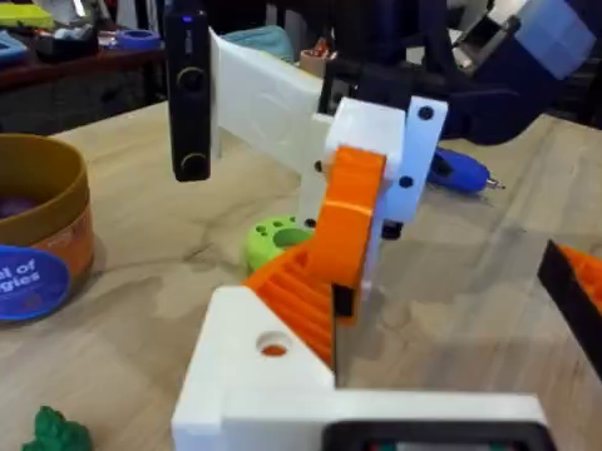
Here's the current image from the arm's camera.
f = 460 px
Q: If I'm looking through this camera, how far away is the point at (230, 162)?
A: 58.7cm
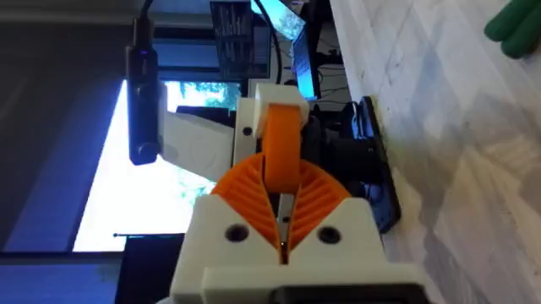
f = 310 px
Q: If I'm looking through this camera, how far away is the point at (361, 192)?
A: 47.0cm
